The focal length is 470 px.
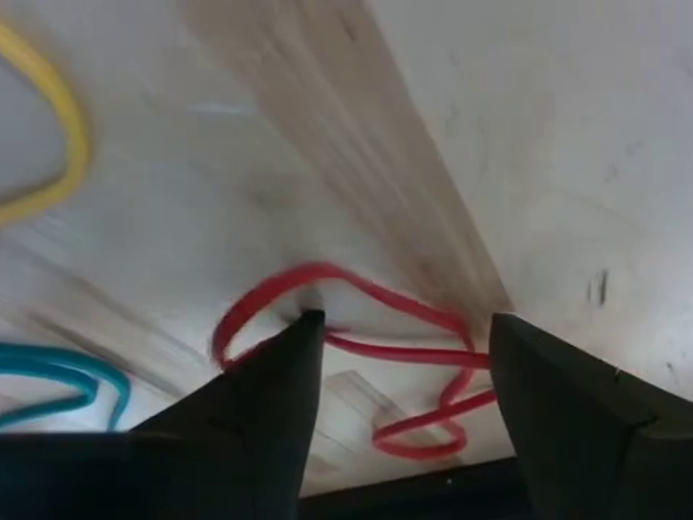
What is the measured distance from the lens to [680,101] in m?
0.06

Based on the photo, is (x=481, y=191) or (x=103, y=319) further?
(x=103, y=319)

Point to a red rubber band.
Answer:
[389, 351]

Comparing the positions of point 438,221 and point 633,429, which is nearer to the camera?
point 633,429

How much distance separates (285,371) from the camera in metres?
0.08

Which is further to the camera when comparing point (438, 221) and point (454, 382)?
point (454, 382)

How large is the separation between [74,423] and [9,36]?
0.389ft

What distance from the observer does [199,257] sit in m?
0.08

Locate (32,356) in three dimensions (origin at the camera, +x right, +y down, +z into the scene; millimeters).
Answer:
(-69, 21, 106)

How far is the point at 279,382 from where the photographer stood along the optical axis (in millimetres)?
73

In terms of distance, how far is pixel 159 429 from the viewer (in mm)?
59

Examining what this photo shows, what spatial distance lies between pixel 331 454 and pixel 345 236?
0.12 m

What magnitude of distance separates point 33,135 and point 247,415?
4.6 cm

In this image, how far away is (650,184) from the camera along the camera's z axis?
7.1cm

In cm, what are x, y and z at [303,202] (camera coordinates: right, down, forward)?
(-0.7, -0.9, 7.5)

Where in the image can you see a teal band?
(26, 367)

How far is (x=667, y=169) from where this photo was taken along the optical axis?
0.224 feet

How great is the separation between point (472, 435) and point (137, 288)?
130mm

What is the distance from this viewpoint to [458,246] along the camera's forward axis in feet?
0.27

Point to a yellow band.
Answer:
(9, 130)
